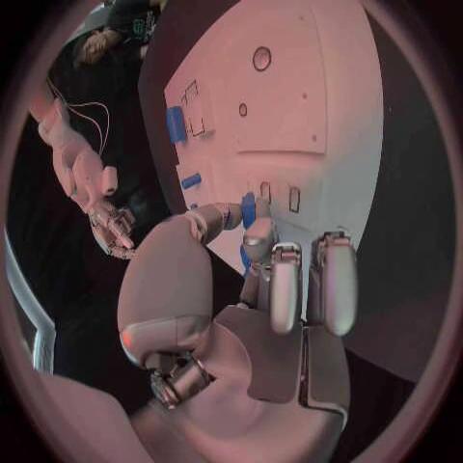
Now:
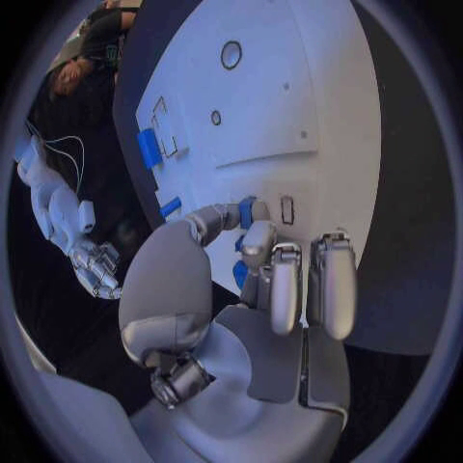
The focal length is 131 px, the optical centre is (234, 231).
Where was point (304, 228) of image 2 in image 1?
[308, 218]
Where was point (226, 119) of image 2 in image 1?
[251, 112]
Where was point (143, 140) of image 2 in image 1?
[170, 116]
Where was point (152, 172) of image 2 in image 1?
[175, 147]
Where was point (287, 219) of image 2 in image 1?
[294, 208]
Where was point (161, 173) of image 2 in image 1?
[184, 149]
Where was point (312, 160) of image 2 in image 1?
[319, 161]
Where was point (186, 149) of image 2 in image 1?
[212, 132]
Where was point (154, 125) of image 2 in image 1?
[184, 104]
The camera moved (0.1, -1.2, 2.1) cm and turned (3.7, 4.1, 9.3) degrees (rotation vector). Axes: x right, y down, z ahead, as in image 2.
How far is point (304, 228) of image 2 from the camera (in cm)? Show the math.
Match in image 1: (308, 218)
Lens distortion: too large to triangulate
Depth by eye ~ 11.5 cm
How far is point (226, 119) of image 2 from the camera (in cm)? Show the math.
Match in image 1: (251, 112)
Lens distortion: too large to triangulate
Depth by eye ~ 10.5 cm
